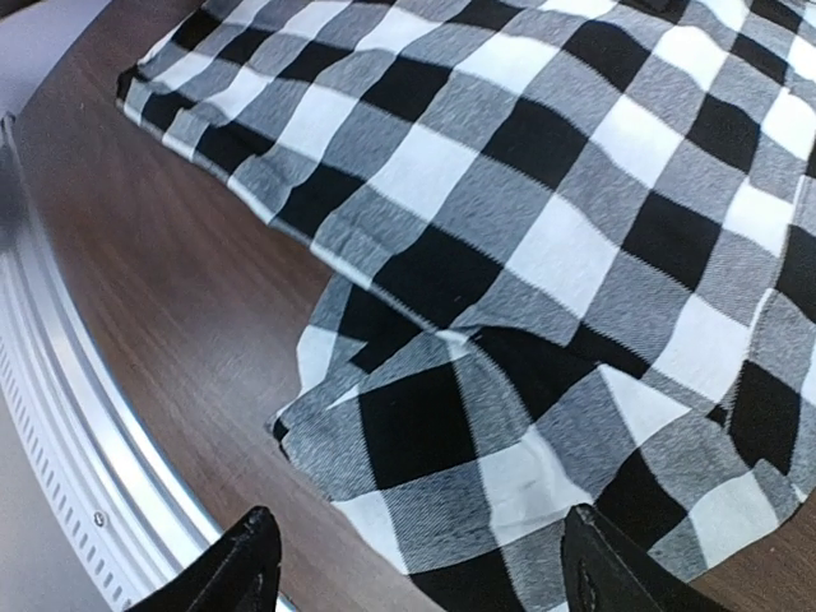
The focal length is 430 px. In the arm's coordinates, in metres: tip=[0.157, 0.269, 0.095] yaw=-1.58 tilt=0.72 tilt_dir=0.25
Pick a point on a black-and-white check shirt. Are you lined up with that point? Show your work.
Black-and-white check shirt: pixel (553, 196)
Where the gripper would land if it went straight down: (458, 492)
Error right in the image ~ 0.046 m
Error up in the image ~ 0.119 m
Image right, in the arm's axes = (cos(yaw), sin(yaw)) = (cos(-1.58), sin(-1.58)) = (-0.009, -1.000)
Image up, in the arm's axes = (-sin(yaw), cos(yaw)) = (1.000, -0.009)
Move = error right * image right + error up * image up = 0.046 * (-0.009, -1.000) + 0.119 * (1.000, -0.009) = (0.119, -0.047) m
Target = tip + move = (0.157, 0.269) + (0.119, -0.047) = (0.276, 0.222) m
Length of the move = sqrt(0.119**2 + (-0.047)**2) = 0.128 m
Lined up (within 0.02 m)? 0.128 >= 0.02, so no
